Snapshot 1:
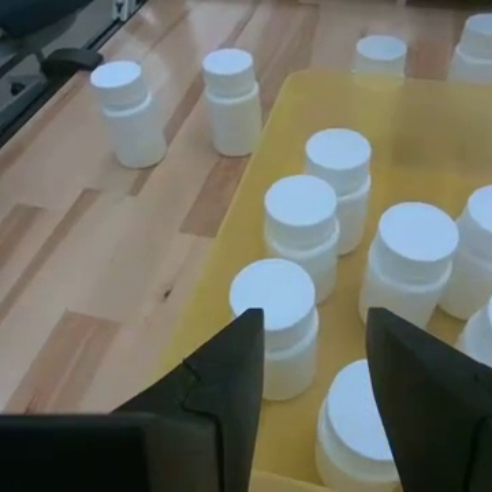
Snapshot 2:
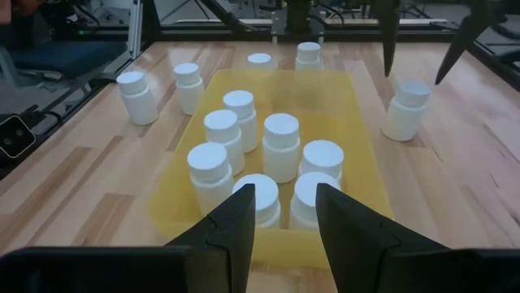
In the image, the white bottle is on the left.
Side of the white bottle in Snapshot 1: left.
